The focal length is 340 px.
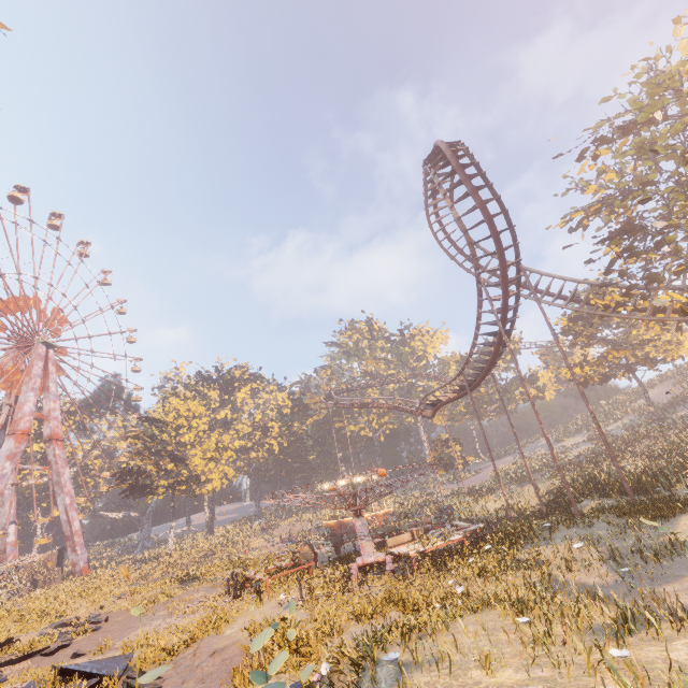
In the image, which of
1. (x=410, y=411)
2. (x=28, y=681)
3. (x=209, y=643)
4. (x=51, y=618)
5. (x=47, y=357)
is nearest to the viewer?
(x=209, y=643)

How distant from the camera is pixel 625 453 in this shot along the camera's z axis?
30.5m

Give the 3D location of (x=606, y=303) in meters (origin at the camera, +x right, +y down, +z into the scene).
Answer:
(17.33, -2.66, 22.69)

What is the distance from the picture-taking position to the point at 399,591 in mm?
10367

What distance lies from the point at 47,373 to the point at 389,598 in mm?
49001

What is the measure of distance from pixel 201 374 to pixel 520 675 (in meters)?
70.8

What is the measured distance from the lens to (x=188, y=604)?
1566 centimetres

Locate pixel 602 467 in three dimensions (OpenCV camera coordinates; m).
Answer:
(21.88, 10.42, 29.11)

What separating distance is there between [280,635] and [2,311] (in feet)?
169

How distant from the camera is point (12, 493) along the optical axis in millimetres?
36125

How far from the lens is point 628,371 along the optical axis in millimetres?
32719

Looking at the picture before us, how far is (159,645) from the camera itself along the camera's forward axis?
11.1 metres

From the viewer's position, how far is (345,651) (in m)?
6.26

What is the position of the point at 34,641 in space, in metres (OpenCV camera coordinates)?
(-13.21, 12.70, 14.70)

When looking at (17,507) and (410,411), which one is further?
(17,507)

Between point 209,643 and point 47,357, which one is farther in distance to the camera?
point 47,357

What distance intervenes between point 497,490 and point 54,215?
70.4 m

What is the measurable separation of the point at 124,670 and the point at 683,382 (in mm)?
63055

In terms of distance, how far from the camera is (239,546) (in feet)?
152

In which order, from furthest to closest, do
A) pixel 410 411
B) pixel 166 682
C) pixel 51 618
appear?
1. pixel 410 411
2. pixel 51 618
3. pixel 166 682

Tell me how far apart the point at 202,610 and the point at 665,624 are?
1543cm

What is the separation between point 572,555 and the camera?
10.7m

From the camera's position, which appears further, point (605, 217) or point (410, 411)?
point (410, 411)
